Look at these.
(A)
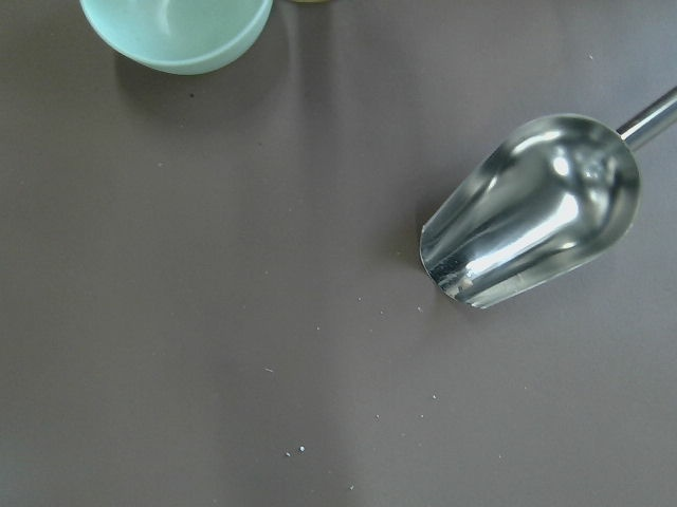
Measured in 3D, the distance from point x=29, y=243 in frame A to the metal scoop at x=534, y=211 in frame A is 37.1 centimetres.
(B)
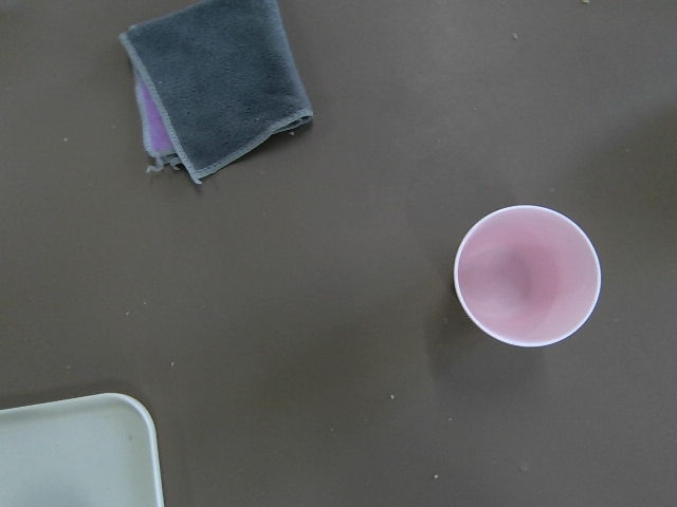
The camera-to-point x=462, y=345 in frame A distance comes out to 35.1 centimetres.
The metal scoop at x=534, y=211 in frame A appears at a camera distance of 32.8 centimetres.
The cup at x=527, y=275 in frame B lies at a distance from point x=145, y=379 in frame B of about 29.0 centimetres.
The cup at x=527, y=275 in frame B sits 34.2 centimetres from the camera.
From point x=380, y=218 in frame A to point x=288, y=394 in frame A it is 14.5 centimetres.
